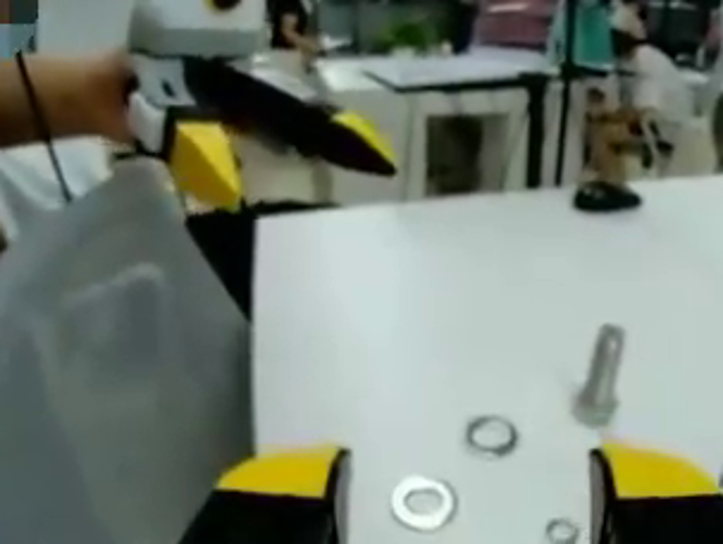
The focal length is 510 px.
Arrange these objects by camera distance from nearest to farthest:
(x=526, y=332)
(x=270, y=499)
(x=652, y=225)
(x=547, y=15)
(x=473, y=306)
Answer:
1. (x=270, y=499)
2. (x=526, y=332)
3. (x=473, y=306)
4. (x=652, y=225)
5. (x=547, y=15)

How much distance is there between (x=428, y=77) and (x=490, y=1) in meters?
0.41

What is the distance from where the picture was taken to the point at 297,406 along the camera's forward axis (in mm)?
340

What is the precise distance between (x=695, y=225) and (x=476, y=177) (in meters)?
1.75

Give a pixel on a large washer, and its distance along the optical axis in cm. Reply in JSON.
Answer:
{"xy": [421, 504], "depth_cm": 26.0}

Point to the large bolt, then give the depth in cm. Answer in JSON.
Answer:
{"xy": [602, 368], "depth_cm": 28.2}

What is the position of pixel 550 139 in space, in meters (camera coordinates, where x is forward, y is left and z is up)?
(2.063, -0.822, 0.582)

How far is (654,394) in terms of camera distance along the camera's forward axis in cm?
31.0

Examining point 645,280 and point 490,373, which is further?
point 645,280

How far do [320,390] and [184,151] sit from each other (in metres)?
0.19

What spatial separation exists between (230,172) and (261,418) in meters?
0.17

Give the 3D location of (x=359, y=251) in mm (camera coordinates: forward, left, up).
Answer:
(557, 3, 22)

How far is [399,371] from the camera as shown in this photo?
37.0cm

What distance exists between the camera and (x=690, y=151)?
5.657 ft

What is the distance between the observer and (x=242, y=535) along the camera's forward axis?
7.8 centimetres

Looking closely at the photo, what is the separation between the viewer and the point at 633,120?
1.90 m

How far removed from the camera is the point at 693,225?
571 mm

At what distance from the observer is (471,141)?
2212 millimetres

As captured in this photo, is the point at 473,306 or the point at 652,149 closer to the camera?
the point at 473,306
